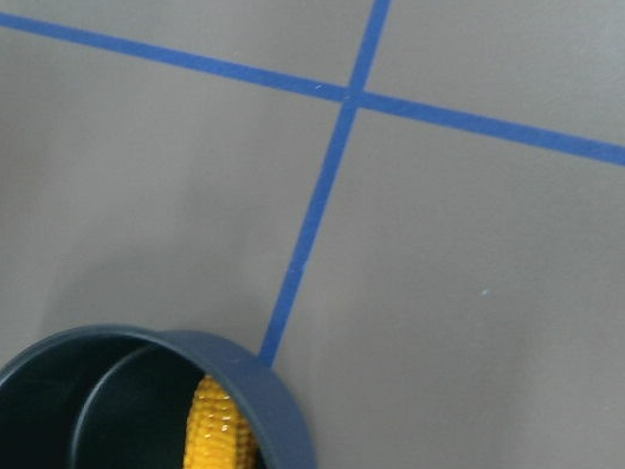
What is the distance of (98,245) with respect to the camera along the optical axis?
35.1 cm

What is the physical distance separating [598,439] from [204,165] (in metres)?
0.264

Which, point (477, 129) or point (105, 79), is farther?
point (105, 79)

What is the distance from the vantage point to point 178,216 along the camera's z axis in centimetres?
34.1

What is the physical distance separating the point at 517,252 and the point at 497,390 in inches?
2.87

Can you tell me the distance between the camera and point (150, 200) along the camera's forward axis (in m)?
0.347

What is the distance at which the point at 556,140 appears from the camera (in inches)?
11.75

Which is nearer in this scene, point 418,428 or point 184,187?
point 418,428

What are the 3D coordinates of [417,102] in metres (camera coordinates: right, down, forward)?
(0.060, -0.076, 0.317)

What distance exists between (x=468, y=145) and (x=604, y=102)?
72 millimetres

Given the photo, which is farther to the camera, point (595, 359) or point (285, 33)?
point (285, 33)

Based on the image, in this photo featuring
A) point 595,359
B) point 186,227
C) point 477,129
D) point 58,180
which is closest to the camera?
point 595,359

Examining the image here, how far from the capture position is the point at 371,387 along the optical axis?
30.3cm

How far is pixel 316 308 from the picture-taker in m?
0.315

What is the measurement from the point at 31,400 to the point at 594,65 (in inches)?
13.91

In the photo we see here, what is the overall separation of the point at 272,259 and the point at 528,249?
141 mm

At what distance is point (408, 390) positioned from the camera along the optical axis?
299 mm

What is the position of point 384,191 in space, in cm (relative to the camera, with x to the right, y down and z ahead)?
(4.1, -2.5, 31.5)

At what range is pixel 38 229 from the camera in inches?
14.28

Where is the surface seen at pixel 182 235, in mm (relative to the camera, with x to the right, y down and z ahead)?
(-81, 0, 339)

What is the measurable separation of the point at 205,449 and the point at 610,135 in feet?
0.876

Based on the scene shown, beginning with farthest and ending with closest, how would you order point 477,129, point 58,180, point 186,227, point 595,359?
1. point 58,180
2. point 186,227
3. point 477,129
4. point 595,359

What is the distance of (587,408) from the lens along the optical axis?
280mm
